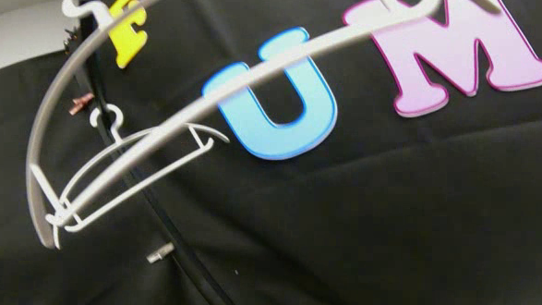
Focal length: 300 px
Question: Which is farther away in this picture, the point at [486, 88] or the point at [197, 42]?
Answer: The point at [197, 42] is more distant.

Question: What's the z-distance of the point at [229, 74] from the camera, in m?
Answer: Depth: 0.731 metres.

Question: Need depth of the point at [316, 218] from the camera. [m]
Answer: It's roughly 0.711 metres from the lens.

